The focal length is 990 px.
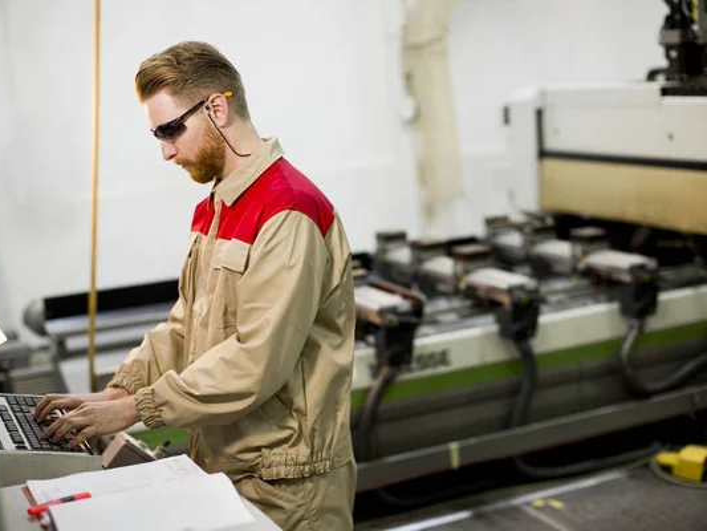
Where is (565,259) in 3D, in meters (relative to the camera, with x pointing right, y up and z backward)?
(0.96, 0.03, -4.49)

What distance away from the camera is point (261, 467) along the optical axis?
2.07 metres

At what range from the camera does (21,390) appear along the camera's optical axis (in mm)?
3756

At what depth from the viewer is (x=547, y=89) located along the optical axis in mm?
4911

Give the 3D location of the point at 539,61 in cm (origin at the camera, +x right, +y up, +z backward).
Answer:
(109, 119, -582)

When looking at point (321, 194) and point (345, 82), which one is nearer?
point (321, 194)

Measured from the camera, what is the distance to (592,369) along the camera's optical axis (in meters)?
4.28

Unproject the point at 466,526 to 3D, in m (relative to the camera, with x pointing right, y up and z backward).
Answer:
(0.44, -1.01, -3.83)

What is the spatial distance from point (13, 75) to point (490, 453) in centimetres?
264

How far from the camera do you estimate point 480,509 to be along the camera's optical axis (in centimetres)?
398

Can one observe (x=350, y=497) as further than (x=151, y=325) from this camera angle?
No

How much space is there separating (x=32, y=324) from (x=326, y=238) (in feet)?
7.72

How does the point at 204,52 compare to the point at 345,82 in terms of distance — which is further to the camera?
the point at 345,82

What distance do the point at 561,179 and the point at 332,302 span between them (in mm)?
3054

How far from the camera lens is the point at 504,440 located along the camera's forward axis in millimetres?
3920

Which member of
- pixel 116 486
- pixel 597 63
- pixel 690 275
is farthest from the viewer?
pixel 597 63

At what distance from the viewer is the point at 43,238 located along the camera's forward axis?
4.54 metres

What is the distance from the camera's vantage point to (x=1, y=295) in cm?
451

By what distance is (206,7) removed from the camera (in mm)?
4636

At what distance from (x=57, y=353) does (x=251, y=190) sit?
210cm

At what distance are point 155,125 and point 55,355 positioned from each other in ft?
6.76

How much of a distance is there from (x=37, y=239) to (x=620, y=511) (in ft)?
9.15

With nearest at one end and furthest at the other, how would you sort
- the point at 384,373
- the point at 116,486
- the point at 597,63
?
1. the point at 116,486
2. the point at 384,373
3. the point at 597,63
